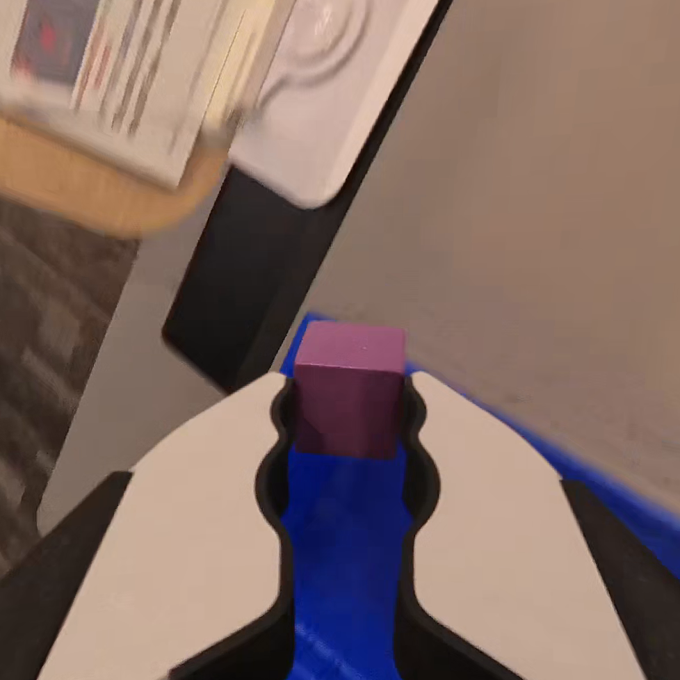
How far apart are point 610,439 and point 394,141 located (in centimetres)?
24.4

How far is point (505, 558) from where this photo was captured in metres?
0.075

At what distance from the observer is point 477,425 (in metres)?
0.106

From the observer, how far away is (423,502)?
9.2cm

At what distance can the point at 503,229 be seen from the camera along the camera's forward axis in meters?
0.366

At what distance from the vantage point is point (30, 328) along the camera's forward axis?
180.7 cm

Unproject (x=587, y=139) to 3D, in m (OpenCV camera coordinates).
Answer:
(0.146, -0.115, 0.346)

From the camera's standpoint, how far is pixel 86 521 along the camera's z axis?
0.267 feet

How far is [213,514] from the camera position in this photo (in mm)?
83

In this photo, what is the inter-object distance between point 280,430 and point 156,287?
17.13 inches

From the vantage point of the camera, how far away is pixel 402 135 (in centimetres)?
40.5

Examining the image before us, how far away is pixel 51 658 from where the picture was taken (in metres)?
0.061

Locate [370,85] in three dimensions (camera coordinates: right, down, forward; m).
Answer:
(0.022, -0.171, 0.414)

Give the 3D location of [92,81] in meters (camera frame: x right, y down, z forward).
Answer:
(-0.111, -0.113, 0.272)
